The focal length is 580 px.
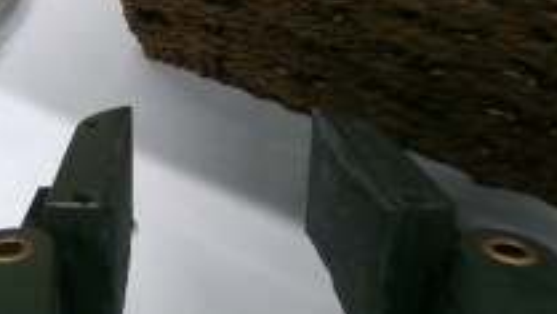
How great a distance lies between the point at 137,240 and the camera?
150 millimetres

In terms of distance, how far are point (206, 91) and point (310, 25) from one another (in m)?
0.05

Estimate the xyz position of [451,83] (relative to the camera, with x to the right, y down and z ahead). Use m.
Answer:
(0.039, -0.017, 0.141)

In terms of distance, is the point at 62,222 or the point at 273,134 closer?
the point at 62,222

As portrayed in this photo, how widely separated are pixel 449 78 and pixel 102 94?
0.328ft

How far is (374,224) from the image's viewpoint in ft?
0.26

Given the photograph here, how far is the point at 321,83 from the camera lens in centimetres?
15.9

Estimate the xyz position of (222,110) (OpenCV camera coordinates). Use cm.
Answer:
(-1.7, -1.4, 17.4)

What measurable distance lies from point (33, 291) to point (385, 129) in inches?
4.63

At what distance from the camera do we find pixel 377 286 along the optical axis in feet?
0.26

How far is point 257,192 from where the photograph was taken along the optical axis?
6.29 inches

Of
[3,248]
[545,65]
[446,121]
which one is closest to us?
[3,248]

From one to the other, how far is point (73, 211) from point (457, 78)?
99 millimetres

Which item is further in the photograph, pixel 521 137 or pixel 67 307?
pixel 521 137

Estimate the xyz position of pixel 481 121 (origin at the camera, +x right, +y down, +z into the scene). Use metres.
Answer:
(0.046, -0.009, 0.145)

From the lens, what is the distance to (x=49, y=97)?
0.17 meters

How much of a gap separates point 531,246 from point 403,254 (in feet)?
0.05

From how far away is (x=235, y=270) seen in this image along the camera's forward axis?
0.15 metres

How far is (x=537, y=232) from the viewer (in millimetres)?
157

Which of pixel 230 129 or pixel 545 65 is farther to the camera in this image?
pixel 230 129

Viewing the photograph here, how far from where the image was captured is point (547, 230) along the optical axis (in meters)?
0.16

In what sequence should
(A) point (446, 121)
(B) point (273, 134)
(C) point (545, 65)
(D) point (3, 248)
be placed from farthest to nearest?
(B) point (273, 134)
(A) point (446, 121)
(C) point (545, 65)
(D) point (3, 248)

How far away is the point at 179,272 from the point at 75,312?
0.07m
